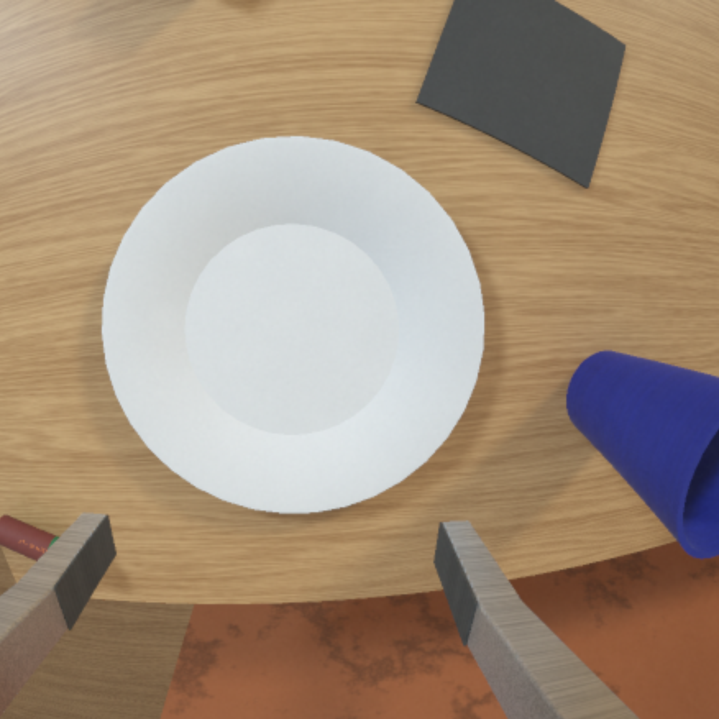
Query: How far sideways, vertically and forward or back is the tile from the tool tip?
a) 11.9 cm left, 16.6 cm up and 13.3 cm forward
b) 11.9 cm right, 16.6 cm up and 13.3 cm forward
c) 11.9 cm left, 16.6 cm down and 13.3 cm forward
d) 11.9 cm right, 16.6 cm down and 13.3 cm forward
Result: b
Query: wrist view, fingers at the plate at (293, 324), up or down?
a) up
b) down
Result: a
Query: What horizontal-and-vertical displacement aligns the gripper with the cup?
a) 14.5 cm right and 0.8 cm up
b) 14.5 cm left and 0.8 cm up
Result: a
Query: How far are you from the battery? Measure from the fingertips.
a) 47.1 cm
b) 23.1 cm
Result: b
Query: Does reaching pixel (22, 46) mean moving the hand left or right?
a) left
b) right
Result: a
